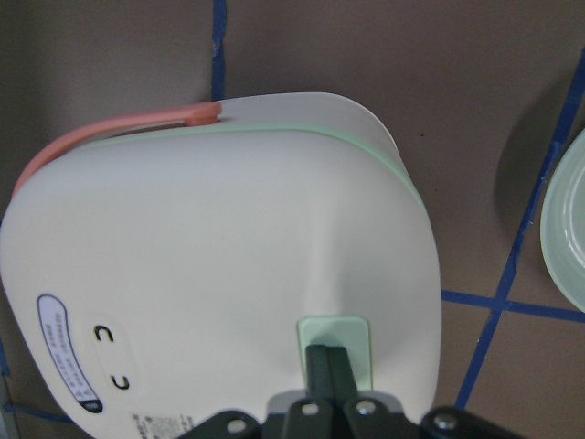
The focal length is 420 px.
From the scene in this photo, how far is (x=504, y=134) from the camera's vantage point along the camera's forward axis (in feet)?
0.962

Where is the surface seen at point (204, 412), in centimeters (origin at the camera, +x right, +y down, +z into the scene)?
(-4.0, 8.4, 18.0)

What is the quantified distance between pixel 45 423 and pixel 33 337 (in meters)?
0.416

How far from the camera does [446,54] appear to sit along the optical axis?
278 mm

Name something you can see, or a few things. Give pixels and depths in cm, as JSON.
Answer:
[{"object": "white lid", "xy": [210, 255], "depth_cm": 15.0}, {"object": "green button", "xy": [333, 327], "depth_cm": 15.4}]

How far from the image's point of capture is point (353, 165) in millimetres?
148

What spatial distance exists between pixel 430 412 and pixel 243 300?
7.4 cm

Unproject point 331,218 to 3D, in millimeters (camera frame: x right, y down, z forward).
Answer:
(11, 1, 142)

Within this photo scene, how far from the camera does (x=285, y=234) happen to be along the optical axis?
0.144m

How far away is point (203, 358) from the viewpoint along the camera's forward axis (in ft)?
0.550

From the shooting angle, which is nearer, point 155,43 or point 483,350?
point 155,43

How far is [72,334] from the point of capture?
0.172 metres

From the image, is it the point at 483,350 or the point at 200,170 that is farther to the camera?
the point at 483,350

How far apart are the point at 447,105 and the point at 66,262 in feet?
0.820

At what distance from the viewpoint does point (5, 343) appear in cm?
45.3

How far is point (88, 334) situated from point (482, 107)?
10.64 inches

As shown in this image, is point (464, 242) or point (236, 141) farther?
point (464, 242)

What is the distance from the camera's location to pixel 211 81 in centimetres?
30.7
